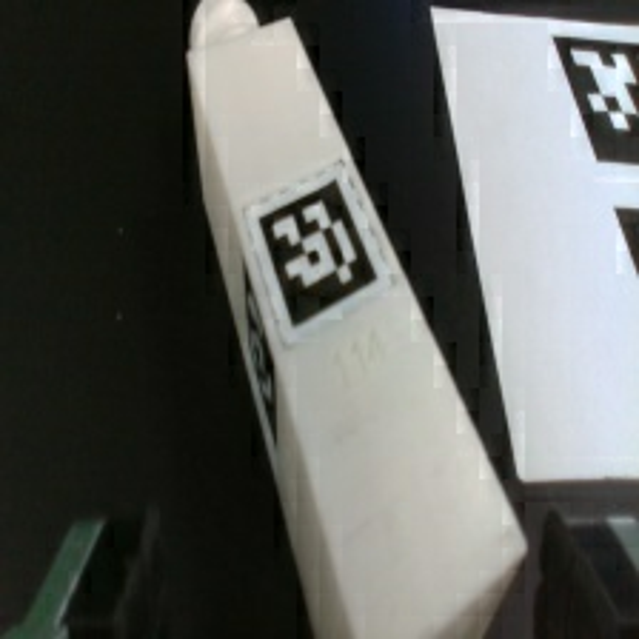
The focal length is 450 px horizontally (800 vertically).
Of pixel (169,355) and pixel (104,135), the camera is farther from pixel (104,135).
The image puts pixel (241,206) at a depth of 10 centimeters.
The camera sees pixel (449,212) at a depth of 15 centimeters.
The distance separating pixel (326,397) and pixel (449,212) is roughly 8 centimeters.
Comparing how far pixel (41,132) and pixel (380,340) are from the camera, the nearer is pixel (380,340).
The camera is separated from pixel (326,397) by 8 centimeters.
